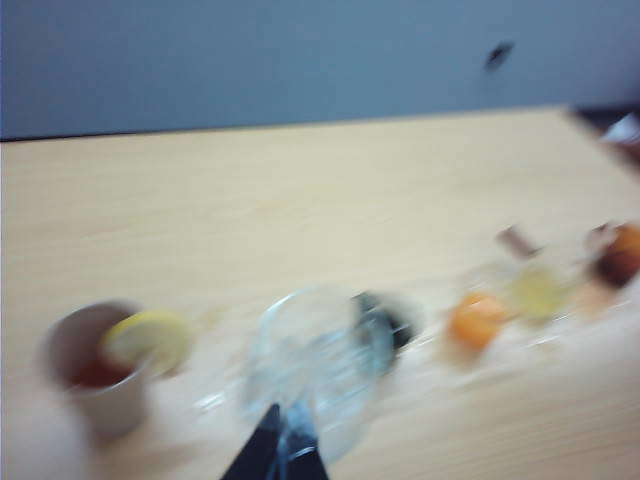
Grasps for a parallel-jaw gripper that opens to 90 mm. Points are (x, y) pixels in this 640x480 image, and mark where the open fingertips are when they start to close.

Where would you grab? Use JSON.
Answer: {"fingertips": [[443, 307], [503, 344]]}

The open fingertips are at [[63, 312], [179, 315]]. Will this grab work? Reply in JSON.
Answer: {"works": false, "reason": "misses"}

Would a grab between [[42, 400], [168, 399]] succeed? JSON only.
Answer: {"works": true}

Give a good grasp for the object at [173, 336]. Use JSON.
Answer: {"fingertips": [[99, 334], [158, 396]]}

